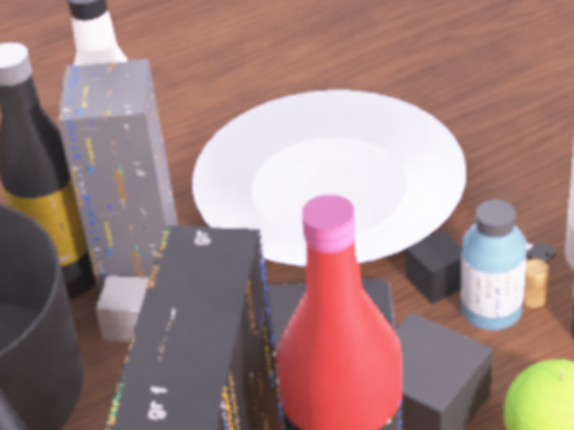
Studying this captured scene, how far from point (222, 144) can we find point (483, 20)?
0.339 m

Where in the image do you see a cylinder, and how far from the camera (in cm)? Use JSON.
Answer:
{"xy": [534, 283], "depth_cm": 105.9}

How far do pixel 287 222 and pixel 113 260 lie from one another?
0.169m

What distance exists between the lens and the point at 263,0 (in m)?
1.455

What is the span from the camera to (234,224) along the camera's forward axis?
1.160 m

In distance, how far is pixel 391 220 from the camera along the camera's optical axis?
1.162 m

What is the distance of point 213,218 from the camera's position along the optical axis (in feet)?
3.807

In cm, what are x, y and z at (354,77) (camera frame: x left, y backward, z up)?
(-6.9, -133.6, 13.9)

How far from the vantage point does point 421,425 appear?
37.71 inches

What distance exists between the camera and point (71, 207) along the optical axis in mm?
1073

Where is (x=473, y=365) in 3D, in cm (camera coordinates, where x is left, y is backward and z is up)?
(-13.7, -96.4, -11.1)

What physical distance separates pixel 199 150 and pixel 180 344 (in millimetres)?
500

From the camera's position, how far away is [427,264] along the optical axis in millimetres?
1071

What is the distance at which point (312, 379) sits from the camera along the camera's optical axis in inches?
30.60

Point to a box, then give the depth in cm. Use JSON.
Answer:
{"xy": [117, 165], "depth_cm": 102.2}

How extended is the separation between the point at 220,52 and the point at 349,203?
2.234 ft
